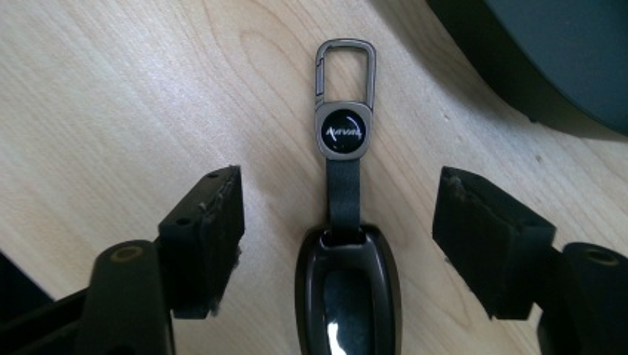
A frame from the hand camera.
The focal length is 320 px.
How much further from the lens than pixel [342, 326] is pixel [406, 340], in millimeters? Roughly is fine.
22 mm
Judging from the image, how far is pixel [304, 309] from pixel [326, 129], in millimeters? Roughly is fine.
67 mm
Quick one: depth of pixel [270, 218], in millimeters? Roughly is fine.
131 mm
Under 80 mm from the camera, pixel [326, 129]?
no
Estimate the distance between the camera and pixel [58, 25]. [millimeters] Roughly is fine.
118 mm
Can you tell how far pixel [304, 309] is from the camera, in millimeters? Roughly is fine.
119 mm
